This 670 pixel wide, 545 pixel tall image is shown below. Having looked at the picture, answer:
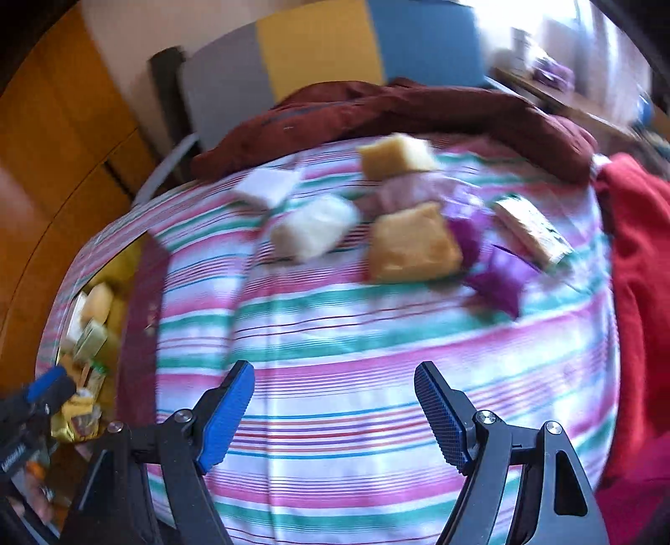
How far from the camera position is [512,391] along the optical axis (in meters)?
0.15

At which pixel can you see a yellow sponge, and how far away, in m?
(411, 247), 0.196 m

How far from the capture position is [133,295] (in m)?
0.22

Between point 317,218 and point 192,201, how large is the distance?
0.31 metres

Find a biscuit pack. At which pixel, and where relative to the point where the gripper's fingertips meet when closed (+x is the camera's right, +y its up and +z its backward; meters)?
(532, 232), offset (0.198, 0.098, -0.068)

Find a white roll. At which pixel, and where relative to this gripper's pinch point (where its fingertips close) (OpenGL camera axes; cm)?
[311,232], offset (-2.1, 8.9, -8.8)

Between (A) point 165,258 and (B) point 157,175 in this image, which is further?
(B) point 157,175

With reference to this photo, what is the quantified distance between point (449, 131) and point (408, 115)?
7.8cm

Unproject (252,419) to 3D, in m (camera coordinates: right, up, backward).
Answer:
(-0.063, -0.097, -0.176)

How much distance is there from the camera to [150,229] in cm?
39.4

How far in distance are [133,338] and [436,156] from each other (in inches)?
16.78

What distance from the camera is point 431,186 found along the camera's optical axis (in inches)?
8.71

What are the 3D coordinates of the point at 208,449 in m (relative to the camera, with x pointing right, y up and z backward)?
(-0.039, -0.048, -0.062)

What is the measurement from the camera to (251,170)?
37.8cm

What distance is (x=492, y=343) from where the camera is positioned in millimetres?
172

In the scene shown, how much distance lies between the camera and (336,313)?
0.21m

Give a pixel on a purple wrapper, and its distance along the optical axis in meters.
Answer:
[498,277], 0.173 meters

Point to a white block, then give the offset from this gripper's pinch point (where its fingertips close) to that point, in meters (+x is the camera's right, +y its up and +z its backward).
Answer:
(267, 186), offset (-0.085, 0.172, -0.171)

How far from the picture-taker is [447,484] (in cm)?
12.5

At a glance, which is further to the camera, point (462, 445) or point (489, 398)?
point (489, 398)

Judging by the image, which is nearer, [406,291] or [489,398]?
[489,398]

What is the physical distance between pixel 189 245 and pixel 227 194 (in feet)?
0.34
